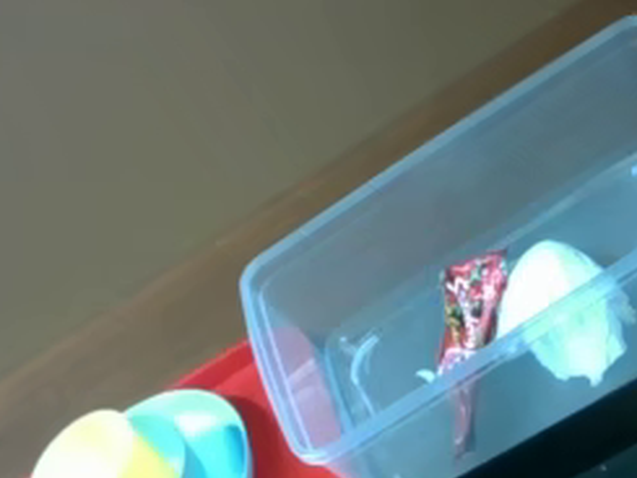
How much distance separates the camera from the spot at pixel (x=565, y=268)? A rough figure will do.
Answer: About 0.49 m.
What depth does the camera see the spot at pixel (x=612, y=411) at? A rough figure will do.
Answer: About 0.43 m.
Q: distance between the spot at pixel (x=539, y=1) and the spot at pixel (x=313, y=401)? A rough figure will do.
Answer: About 0.45 m.
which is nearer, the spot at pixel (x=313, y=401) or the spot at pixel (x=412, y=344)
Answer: The spot at pixel (x=313, y=401).
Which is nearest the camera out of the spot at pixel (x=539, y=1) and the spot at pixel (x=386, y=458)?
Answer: The spot at pixel (x=386, y=458).
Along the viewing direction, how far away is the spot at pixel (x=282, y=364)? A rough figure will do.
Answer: About 0.50 m.
